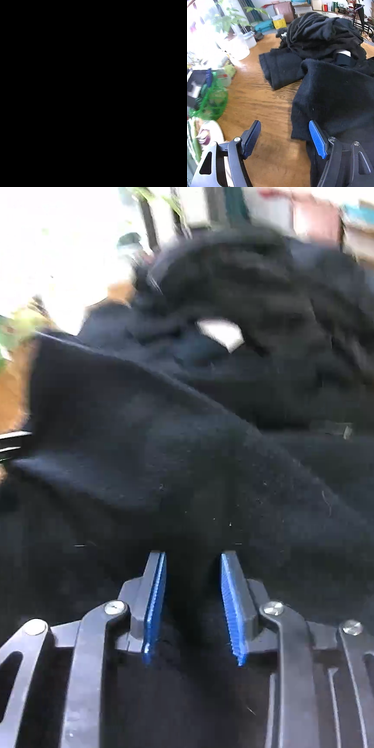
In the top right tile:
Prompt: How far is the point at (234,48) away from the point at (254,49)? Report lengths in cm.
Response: approx. 10.4 centimetres

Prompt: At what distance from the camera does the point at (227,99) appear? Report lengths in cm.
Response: approx. 23.0 centimetres

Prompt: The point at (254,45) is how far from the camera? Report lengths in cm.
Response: approx. 37.6 centimetres

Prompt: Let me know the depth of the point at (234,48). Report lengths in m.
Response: approx. 0.287 metres

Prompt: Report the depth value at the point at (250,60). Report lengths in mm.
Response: approx. 315 millimetres

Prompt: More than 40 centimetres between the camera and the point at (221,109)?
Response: nope

